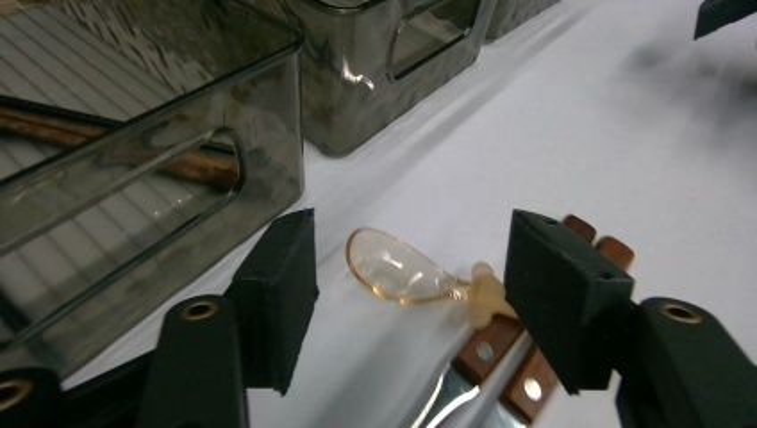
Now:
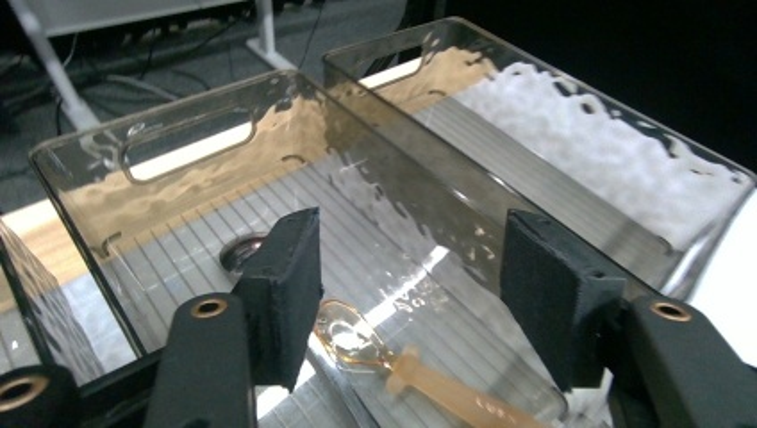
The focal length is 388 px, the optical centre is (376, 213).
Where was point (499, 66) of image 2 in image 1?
out of view
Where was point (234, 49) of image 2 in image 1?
out of view
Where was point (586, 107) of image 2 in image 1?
out of view
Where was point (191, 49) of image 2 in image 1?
out of view
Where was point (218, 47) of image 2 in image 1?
out of view
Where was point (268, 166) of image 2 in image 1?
out of view
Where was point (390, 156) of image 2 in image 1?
out of view
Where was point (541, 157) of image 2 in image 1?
out of view
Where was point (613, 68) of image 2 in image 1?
out of view
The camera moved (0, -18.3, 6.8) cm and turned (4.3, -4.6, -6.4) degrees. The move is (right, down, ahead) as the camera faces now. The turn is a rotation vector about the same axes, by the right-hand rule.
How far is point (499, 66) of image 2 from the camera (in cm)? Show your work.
In image 1: out of view, so can't triangulate
Depth by eye ≈ 35.0 cm
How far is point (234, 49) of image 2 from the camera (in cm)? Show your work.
In image 1: out of view, so can't triangulate
Depth by eye ≈ 173.6 cm
